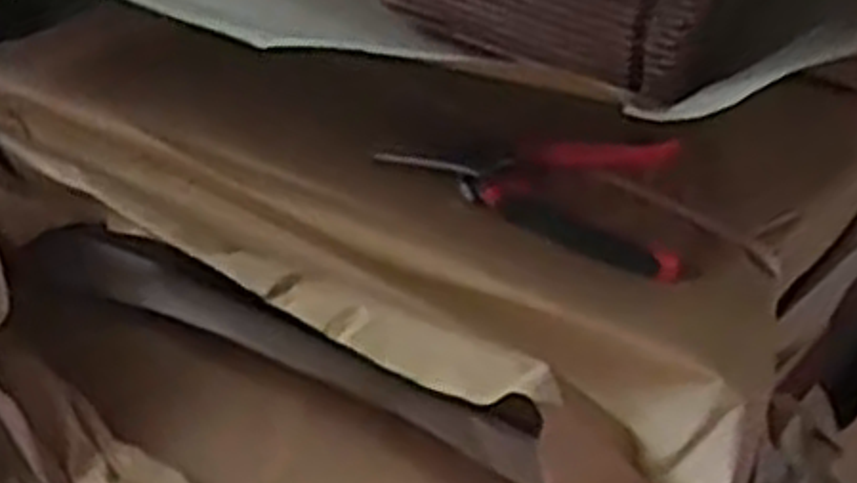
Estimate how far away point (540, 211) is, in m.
0.688
